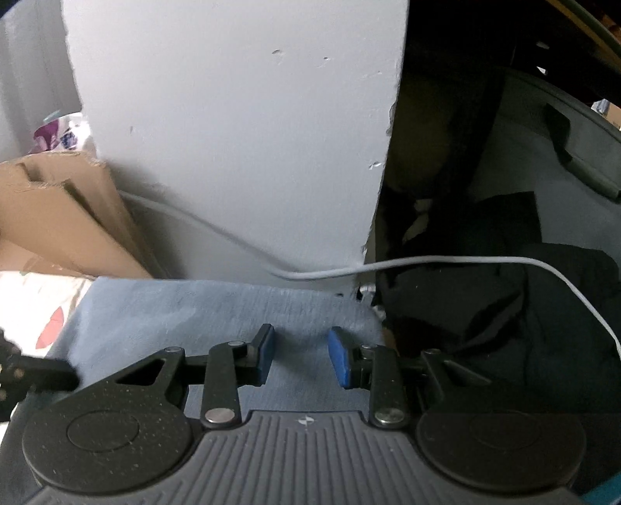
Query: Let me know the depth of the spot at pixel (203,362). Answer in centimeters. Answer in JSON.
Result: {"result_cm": 8.7}
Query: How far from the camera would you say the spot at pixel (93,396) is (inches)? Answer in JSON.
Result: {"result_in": 2.1}
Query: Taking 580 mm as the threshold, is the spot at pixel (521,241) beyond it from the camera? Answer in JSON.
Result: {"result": false}
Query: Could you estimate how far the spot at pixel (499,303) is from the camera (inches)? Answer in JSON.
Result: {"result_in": 9.1}
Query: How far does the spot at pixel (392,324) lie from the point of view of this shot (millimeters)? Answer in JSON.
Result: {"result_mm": 247}
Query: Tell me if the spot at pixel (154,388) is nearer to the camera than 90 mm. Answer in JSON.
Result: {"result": true}
